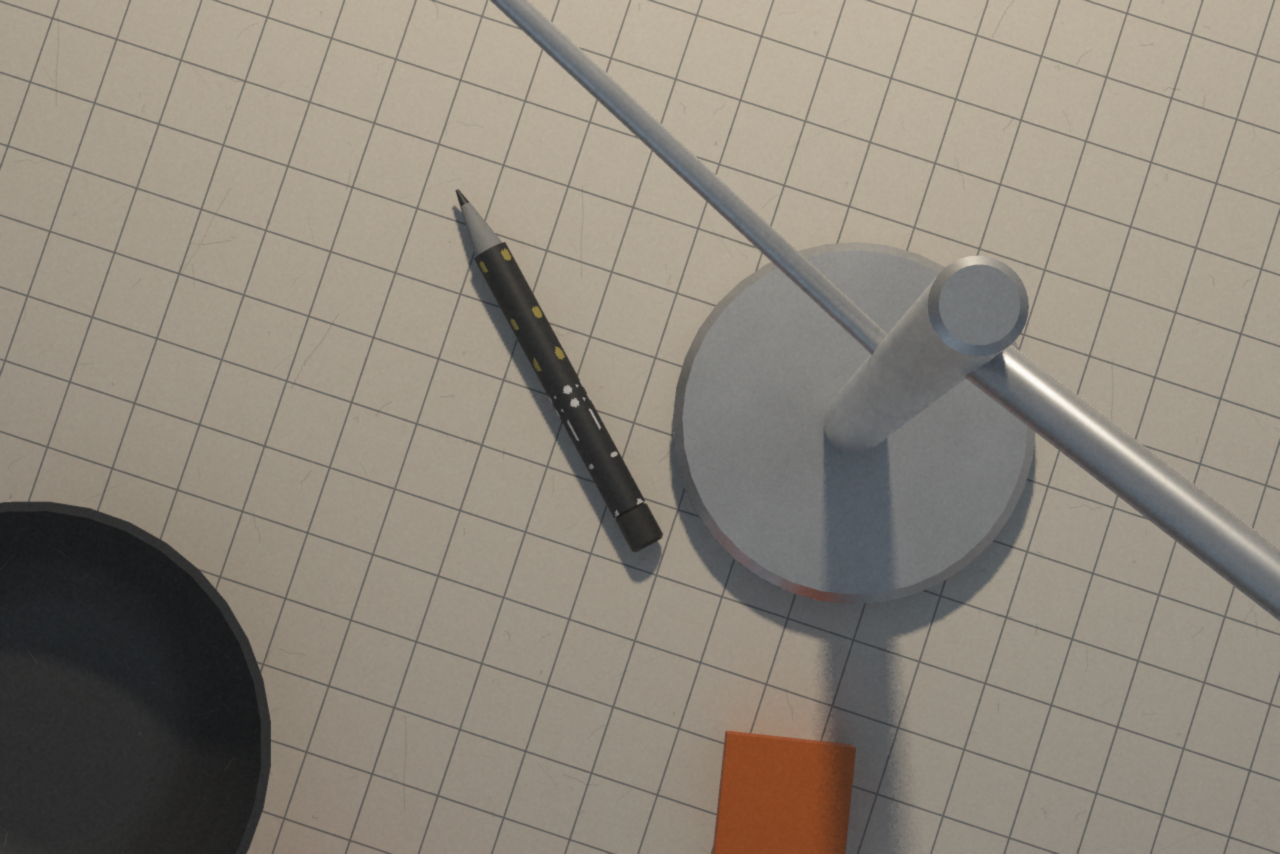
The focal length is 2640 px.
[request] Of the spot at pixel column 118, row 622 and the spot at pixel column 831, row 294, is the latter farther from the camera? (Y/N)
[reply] N
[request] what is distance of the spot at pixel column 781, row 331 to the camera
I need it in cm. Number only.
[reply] 83.5
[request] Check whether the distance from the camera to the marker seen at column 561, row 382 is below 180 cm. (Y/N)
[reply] Y
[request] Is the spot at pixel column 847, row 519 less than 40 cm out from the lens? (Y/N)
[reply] N
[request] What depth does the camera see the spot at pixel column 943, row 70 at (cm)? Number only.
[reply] 85.5
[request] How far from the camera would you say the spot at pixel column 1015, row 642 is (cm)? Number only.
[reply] 84.2
